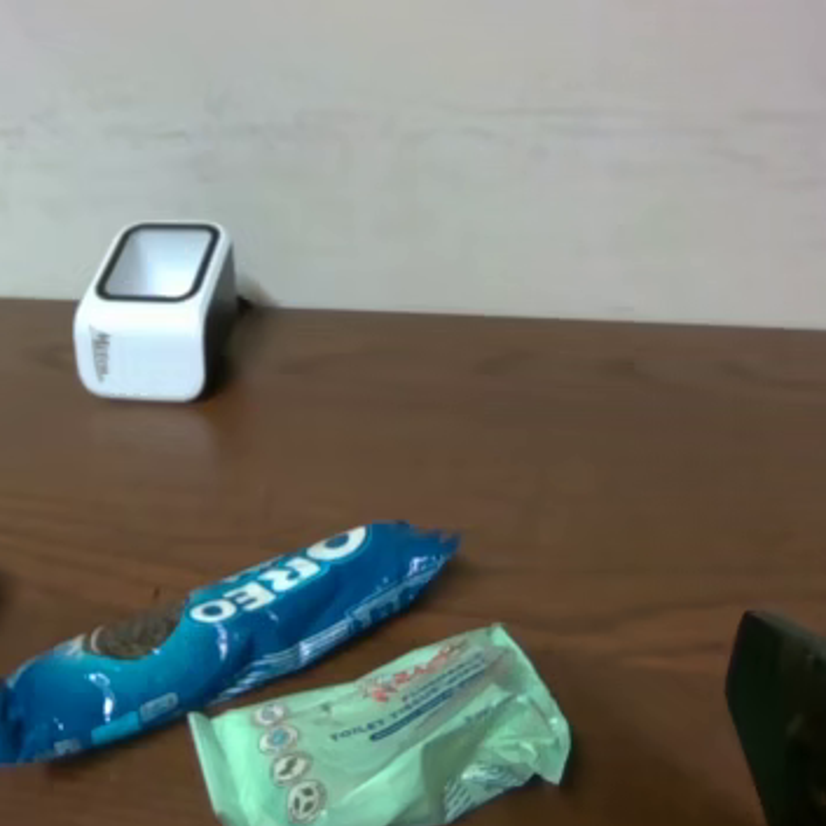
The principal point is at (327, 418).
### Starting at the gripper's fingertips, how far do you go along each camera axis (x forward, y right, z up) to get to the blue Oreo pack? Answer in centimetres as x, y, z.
(19.7, -2.6, -4.4)

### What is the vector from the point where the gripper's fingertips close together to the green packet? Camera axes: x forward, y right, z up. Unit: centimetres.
(14.1, 0.8, -7.2)

